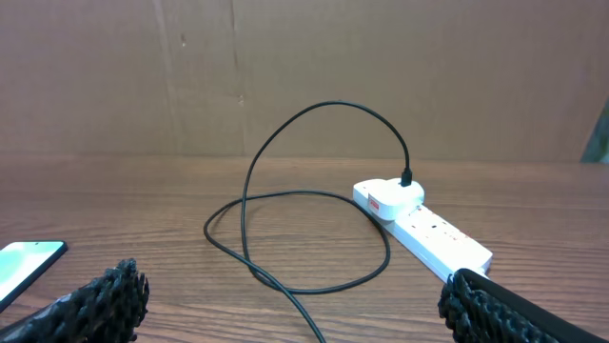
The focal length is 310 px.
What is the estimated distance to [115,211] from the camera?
47.0 cm

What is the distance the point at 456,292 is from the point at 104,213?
51.0 cm

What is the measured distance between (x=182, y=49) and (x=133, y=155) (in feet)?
0.849

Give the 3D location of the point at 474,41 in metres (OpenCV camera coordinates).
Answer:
(0.298, -0.222, 0.528)

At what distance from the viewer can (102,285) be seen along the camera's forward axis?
7.7 cm

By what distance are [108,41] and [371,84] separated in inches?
19.87

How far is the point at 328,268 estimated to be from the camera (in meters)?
0.355

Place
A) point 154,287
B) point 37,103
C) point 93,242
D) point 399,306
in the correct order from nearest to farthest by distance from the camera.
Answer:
point 399,306 < point 154,287 < point 93,242 < point 37,103

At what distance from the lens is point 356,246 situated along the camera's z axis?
0.389 meters

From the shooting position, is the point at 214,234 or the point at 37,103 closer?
the point at 214,234

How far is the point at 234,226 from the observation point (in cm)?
43.2

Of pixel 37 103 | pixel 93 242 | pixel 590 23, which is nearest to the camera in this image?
pixel 93 242

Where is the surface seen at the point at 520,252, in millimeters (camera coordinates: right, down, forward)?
(267, 99, 372)

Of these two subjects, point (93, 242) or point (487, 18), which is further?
point (487, 18)

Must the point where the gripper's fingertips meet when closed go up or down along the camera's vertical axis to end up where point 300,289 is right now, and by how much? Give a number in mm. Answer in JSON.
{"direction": "down", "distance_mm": 91}

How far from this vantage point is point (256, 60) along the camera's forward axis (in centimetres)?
57.5

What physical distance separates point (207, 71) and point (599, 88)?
70.9cm

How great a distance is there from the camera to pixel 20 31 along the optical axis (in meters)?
0.589

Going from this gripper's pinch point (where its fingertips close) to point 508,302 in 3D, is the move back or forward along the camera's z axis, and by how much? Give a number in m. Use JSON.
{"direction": "back", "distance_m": 0.024}

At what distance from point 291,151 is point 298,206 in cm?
19.5

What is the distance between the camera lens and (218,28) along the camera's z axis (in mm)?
557

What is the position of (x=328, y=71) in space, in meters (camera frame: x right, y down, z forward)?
(0.050, -0.182, 0.572)

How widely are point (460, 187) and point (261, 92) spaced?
0.397 metres

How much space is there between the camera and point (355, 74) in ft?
1.870

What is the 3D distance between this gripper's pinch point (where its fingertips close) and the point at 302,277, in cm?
26.1

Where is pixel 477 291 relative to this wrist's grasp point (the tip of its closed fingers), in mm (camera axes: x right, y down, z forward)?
(47, -3, -13)

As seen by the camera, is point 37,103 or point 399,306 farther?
point 37,103
